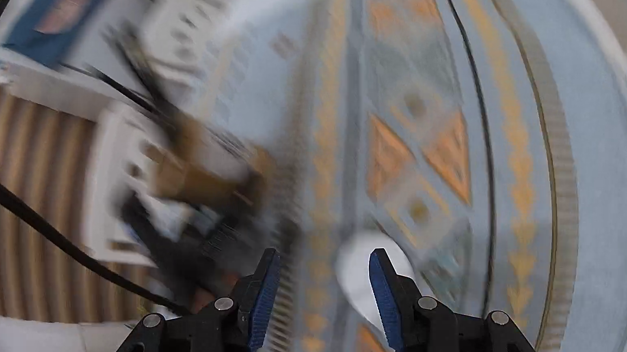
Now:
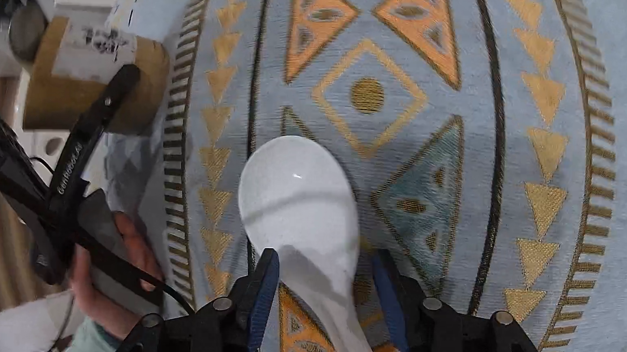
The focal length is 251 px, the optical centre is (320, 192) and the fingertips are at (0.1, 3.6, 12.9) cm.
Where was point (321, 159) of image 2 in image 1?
[392, 248]
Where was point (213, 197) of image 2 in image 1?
[318, 268]
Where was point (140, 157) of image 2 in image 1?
[249, 234]
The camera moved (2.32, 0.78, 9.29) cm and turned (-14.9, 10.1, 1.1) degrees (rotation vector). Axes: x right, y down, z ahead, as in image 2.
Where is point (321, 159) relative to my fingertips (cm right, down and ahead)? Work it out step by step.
Same point in image 1: (392, 248)
Lens distortion: too large to triangulate
Estimated depth ≈ 11.9 cm
Right of the camera = (x - centre x) * depth / focal length = (321 - 320) * 11.9 / 251 = 0.0 cm
Down from the camera = (y - centre y) * depth / focal length = (159 - 192) * 11.9 / 251 = -1.6 cm
From the fingertips = (right, down, depth) - fingertips = (0.0, -1.6, 11.9) - (0.1, 3.6, 12.9) = (-0.1, -5.2, -1.0) cm
Would closing now pinch that exact spot? no
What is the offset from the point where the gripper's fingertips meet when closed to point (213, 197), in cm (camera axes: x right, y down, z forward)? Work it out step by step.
Same point in image 1: (318, 268)
Lens distortion: too large to triangulate
Estimated depth ≈ 15.0 cm
Right of the camera ≈ -6.8 cm
Down from the camera ≈ 0.3 cm
From the fingertips = (right, down, depth) - fingertips = (-6.8, 0.3, 15.0) - (0.1, 3.6, 12.9) = (-6.9, -3.3, 2.1) cm
Would closing now pinch that exact spot? no
